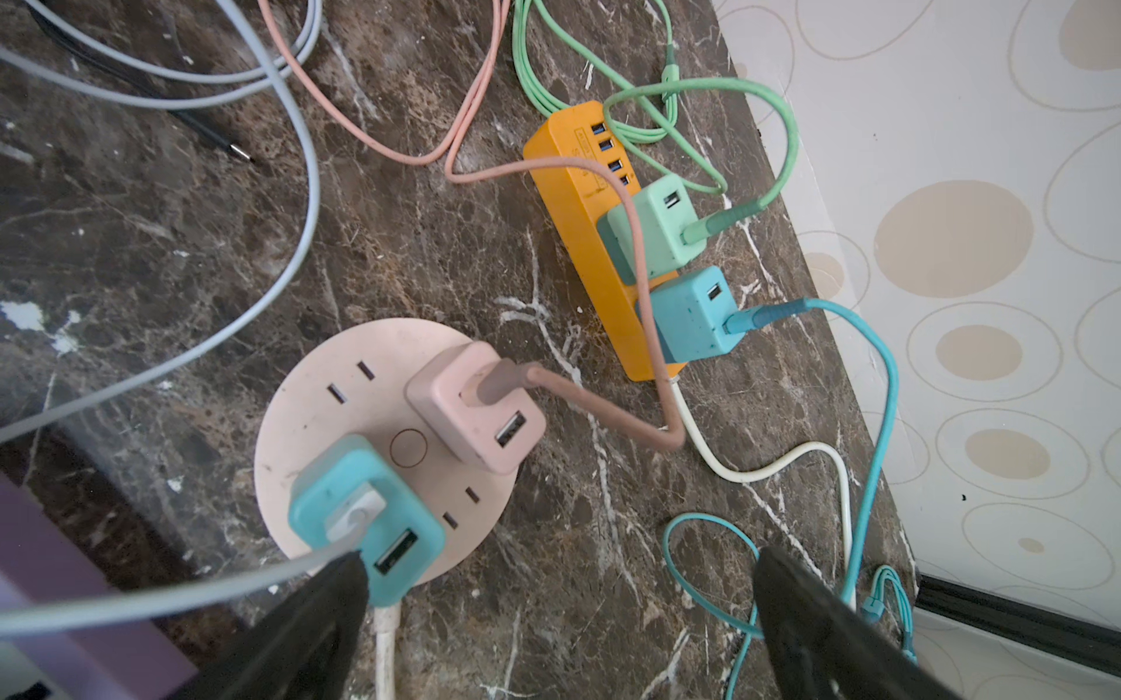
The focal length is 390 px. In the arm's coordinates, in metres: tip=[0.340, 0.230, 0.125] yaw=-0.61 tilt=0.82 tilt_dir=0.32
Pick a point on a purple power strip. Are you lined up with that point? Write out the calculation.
Purple power strip: pixel (114, 662)
Spot straight below the gripper: (448, 503)
Offset right in the picture: about -0.094 m
Offset up in the picture: about -0.031 m
Picture right, in the arm's axes = (cos(yaw), sin(yaw)) = (cos(-0.61), sin(-0.61)) = (0.820, -0.573)
Picture up, in the arm's axes = (-sin(yaw), cos(yaw)) = (0.573, 0.820)
Move = offset right * picture right + offset up * picture up = -0.094 * (0.820, -0.573) + (-0.031) * (0.573, 0.820) = (-0.095, 0.028) m
Goal = tip + move = (0.340, 0.230) + (-0.095, 0.028) = (0.245, 0.258) m
Length of the move = sqrt((-0.095)^2 + 0.028^2) = 0.099 m
Lined up (within 0.02 m)? 0.099 >= 0.02, so no
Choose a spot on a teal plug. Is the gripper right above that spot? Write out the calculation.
Teal plug: pixel (348, 482)
Spot straight below the gripper: (448, 503)
Offset right in the picture: about -0.042 m
Offset up in the picture: about 0.017 m
Picture right, in the arm's axes = (cos(yaw), sin(yaw)) = (cos(-0.61), sin(-0.61)) = (0.820, -0.573)
Picture up, in the arm's axes = (-sin(yaw), cos(yaw)) = (0.573, 0.820)
Move = offset right * picture right + offset up * picture up = -0.042 * (0.820, -0.573) + 0.017 * (0.573, 0.820) = (-0.025, 0.038) m
Goal = tip + move = (0.340, 0.230) + (-0.025, 0.038) = (0.315, 0.268) m
Length of the move = sqrt((-0.025)^2 + 0.038^2) = 0.045 m
Lined up (within 0.02 m)? 0.045 >= 0.02, so no
